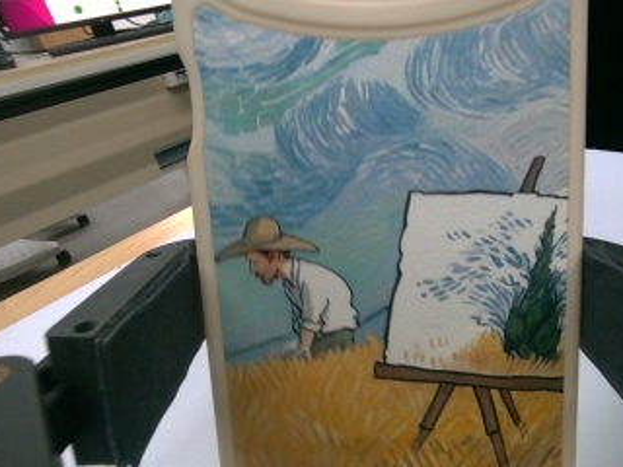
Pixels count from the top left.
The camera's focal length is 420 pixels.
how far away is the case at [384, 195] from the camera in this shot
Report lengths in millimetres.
79 mm.

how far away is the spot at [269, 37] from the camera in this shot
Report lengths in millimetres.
79 mm.

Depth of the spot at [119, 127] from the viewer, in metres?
1.381 m.

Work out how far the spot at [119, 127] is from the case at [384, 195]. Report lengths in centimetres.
148.0 cm.

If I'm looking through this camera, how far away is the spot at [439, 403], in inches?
3.1 in.

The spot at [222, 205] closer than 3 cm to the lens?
Nope.

